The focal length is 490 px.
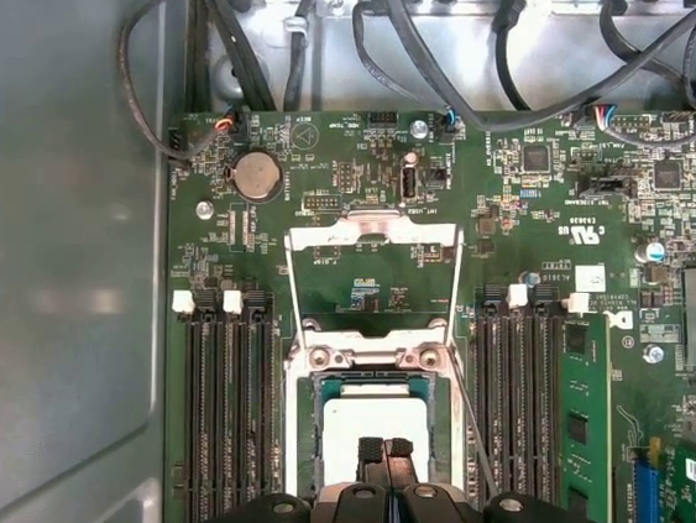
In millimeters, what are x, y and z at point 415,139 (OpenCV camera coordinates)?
(30, -54, 217)

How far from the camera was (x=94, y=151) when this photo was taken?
0.539 feet

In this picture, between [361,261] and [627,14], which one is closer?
[361,261]

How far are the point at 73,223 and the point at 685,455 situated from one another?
0.748ft

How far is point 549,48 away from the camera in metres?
0.232

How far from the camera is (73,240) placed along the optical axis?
0.498ft

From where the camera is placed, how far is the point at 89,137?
161mm

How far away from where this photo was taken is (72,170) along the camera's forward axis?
0.151 metres

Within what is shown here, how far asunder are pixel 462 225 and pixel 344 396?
0.089 meters

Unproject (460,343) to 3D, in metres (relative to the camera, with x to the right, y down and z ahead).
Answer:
(0.048, 0.035, 0.210)

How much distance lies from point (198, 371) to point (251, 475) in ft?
0.163

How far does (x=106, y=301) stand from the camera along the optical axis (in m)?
0.171

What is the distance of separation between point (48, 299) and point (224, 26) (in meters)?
0.153

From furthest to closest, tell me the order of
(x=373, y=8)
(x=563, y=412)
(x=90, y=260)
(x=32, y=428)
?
(x=373, y=8) → (x=563, y=412) → (x=90, y=260) → (x=32, y=428)

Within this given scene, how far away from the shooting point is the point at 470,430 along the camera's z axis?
0.676ft

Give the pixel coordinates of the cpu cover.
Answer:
(373,228)

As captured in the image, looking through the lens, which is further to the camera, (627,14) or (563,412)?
(627,14)

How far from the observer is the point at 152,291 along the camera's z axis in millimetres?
207
